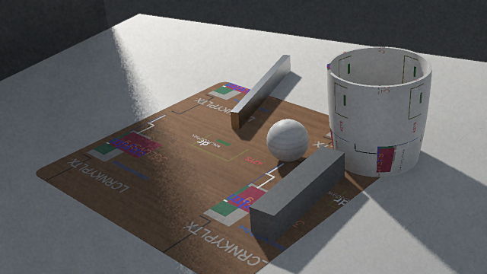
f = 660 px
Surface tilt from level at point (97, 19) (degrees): 90
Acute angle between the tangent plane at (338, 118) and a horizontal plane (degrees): 87
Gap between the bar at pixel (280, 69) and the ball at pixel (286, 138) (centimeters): 6.0
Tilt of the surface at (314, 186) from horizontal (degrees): 90
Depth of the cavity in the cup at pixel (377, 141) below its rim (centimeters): 8.9
